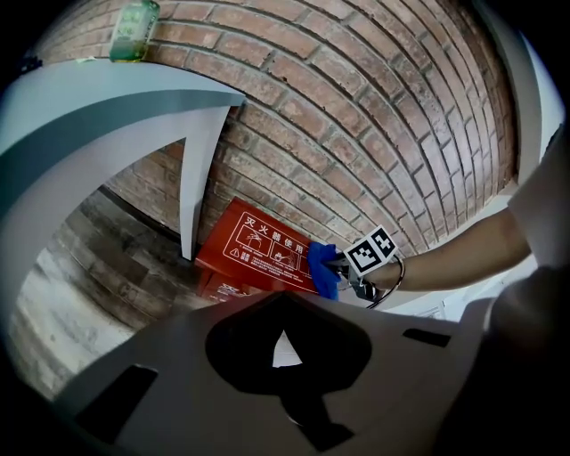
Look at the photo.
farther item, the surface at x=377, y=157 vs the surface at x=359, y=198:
the surface at x=359, y=198
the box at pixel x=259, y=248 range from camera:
0.30 m
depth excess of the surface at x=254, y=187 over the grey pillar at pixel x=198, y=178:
0.09 m
